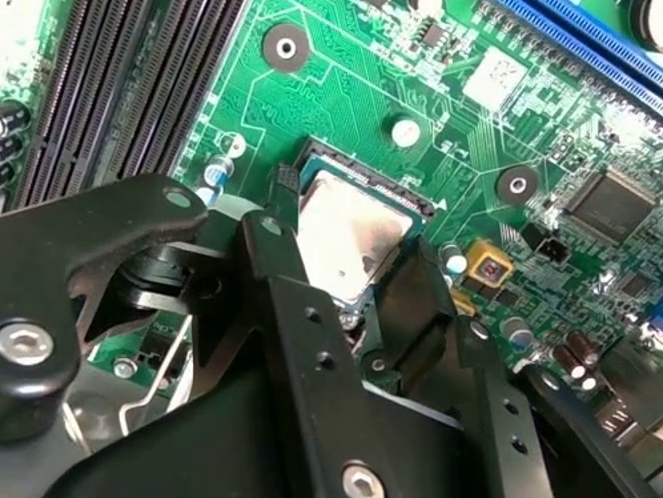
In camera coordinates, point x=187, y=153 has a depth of 5.8 inches.
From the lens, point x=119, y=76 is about 5.2 inches away.
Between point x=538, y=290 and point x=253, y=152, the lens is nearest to point x=253, y=152.
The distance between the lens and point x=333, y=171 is 5.8 inches.
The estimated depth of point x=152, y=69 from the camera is 5.2 inches.
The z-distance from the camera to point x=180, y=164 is 5.8 inches.
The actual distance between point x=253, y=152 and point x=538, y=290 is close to 3.9 inches.
